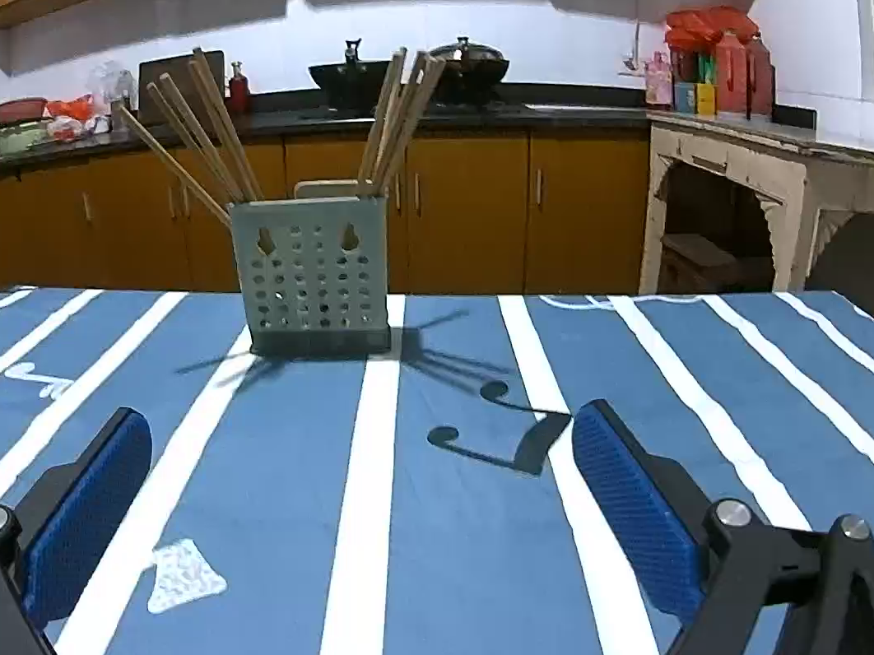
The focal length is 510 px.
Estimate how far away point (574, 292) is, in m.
1.626
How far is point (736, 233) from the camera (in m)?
1.316
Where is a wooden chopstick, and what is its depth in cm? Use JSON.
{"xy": [215, 164], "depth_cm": 38.8}
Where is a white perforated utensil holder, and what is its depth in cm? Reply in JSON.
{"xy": [311, 257], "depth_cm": 42.6}
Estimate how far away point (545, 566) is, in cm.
22.3
